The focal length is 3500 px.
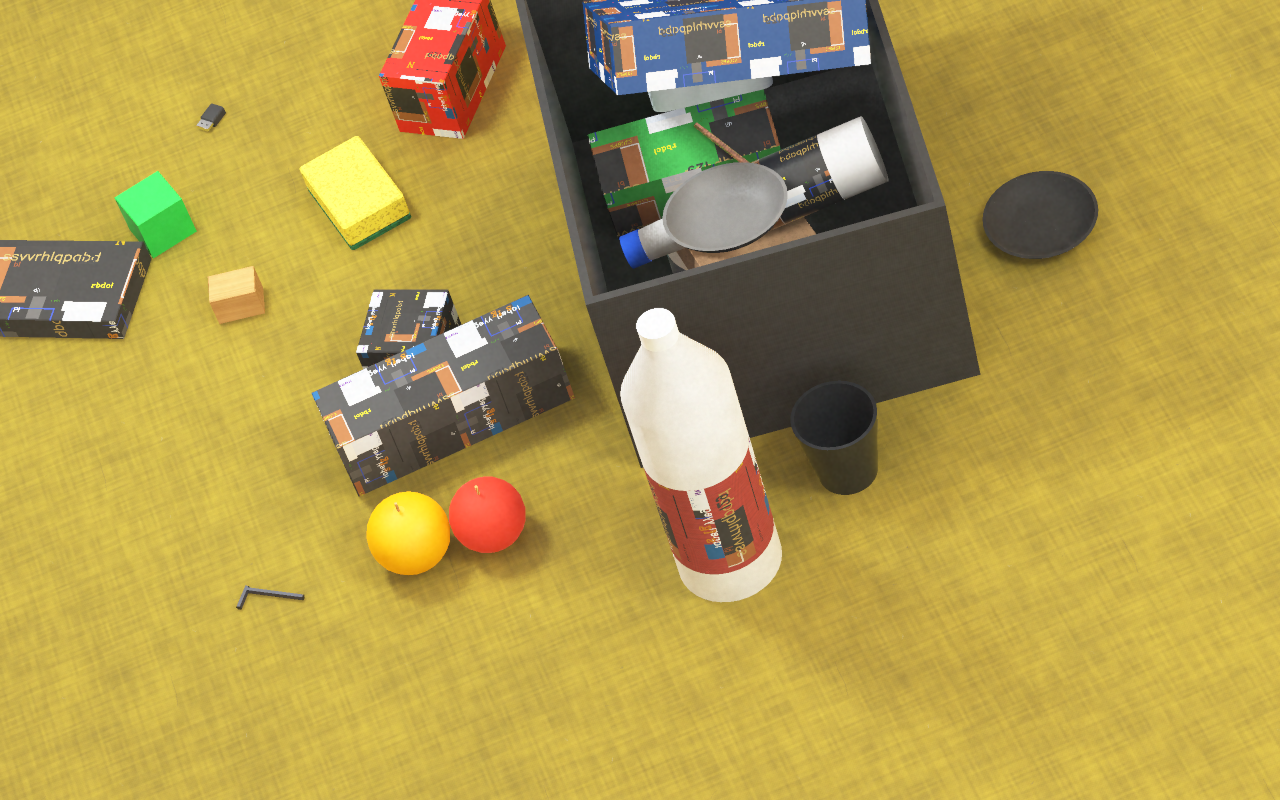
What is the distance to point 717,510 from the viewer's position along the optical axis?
2.79 meters

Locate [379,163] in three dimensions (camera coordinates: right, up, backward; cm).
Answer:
(-24.1, 21.9, -323.1)

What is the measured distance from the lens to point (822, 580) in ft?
9.43

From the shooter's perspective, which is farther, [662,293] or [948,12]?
[948,12]

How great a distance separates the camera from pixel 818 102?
10.513 ft

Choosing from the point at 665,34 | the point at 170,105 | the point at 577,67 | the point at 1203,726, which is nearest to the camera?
the point at 1203,726

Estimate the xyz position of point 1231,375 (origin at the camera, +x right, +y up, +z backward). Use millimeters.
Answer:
(494, 20, -2919)

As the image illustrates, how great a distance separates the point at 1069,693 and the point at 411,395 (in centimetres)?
63.0

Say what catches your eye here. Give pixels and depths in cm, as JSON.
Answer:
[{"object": "block", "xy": [236, 294], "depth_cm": 316.4}, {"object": "cup", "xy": [838, 435], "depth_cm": 294.1}]

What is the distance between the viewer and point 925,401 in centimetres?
296.8

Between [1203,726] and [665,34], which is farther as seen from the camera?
[665,34]

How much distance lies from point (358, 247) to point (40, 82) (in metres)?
0.44

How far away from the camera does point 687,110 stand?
10.155ft

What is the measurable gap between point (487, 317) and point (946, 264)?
42.2cm

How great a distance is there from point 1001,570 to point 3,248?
40.33 inches

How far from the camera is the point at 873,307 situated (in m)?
2.88

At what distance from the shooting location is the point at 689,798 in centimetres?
277.0

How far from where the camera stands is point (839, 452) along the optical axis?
286.2cm
